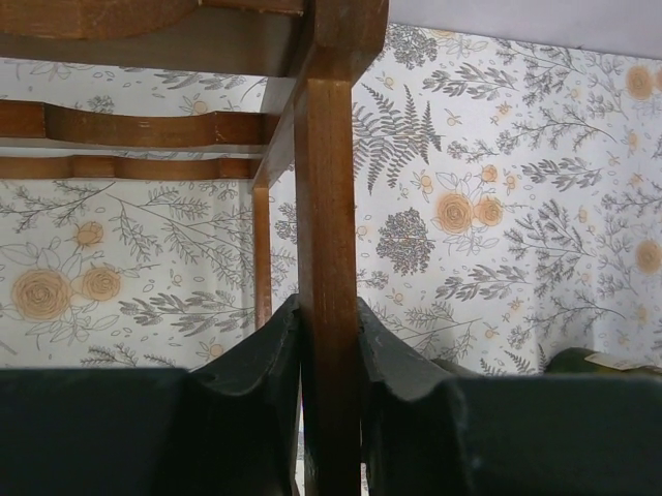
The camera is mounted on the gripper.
<question>how far away is point x=200, y=81 from the camera in this shot
Options: 33 centimetres | 21 centimetres</question>
<answer>33 centimetres</answer>
<question>Depth check: is point x=161, y=274 in front of point x=222, y=361 from the camera's point of view?
Options: Yes | No</question>
<answer>No</answer>
<question>which one closer to camera, point x=377, y=286 or point x=439, y=407?
Options: point x=439, y=407 | point x=377, y=286</question>
<answer>point x=439, y=407</answer>
<question>Which is the more faraway one, point x=73, y=191 or point x=430, y=293?
Options: point x=430, y=293 | point x=73, y=191</question>
<answer>point x=430, y=293</answer>
<question>Say how far point x=430, y=293 is from point x=200, y=81.
Options: 39 centimetres | 28 centimetres</question>
<answer>28 centimetres</answer>
